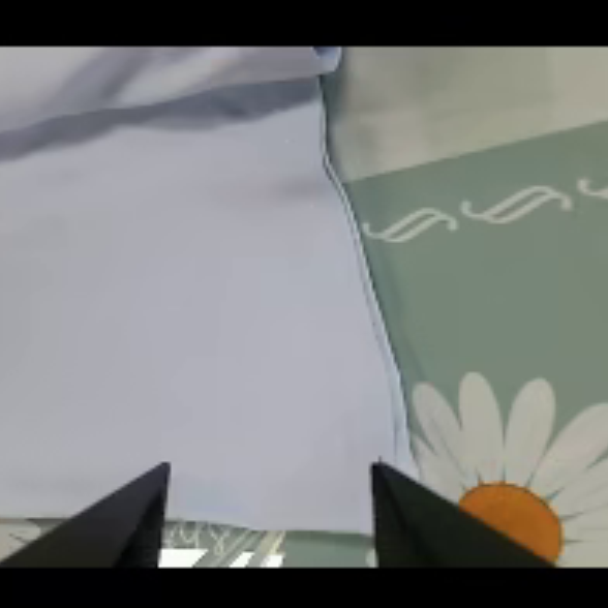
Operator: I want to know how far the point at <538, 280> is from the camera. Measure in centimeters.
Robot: 22.8
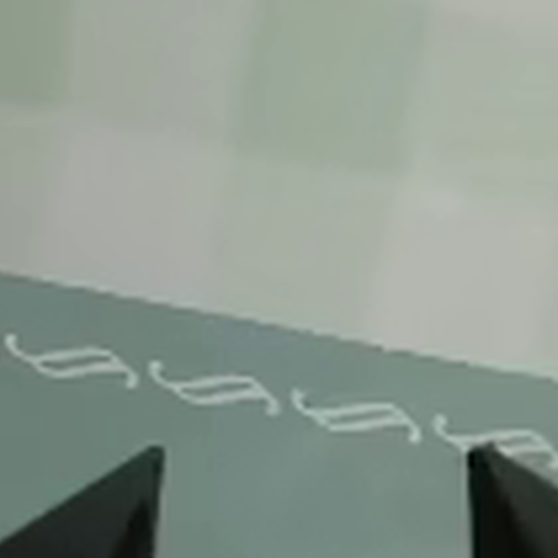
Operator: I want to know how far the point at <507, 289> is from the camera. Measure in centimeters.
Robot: 28.4
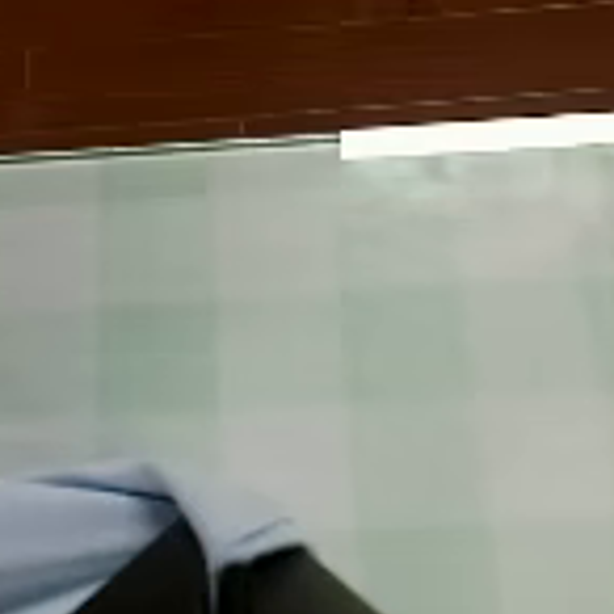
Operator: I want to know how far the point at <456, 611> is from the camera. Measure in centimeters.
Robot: 27.9
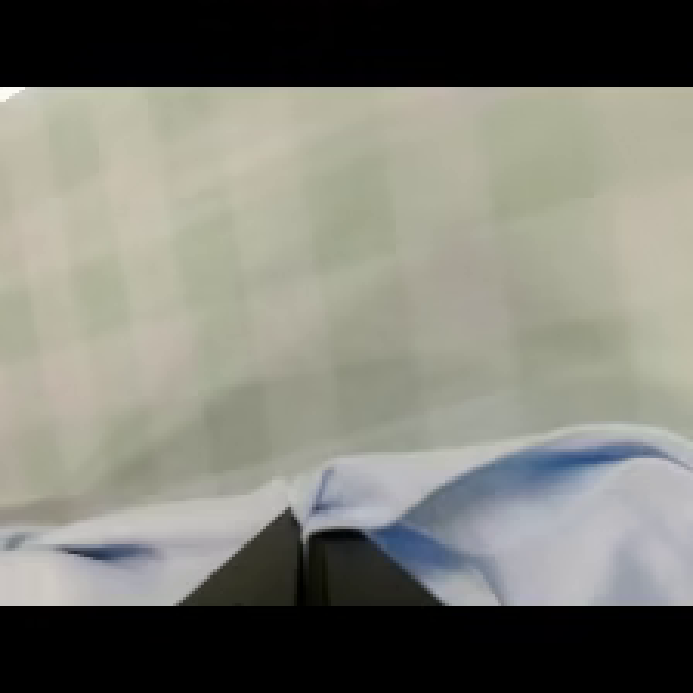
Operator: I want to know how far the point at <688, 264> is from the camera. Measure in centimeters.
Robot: 22.1
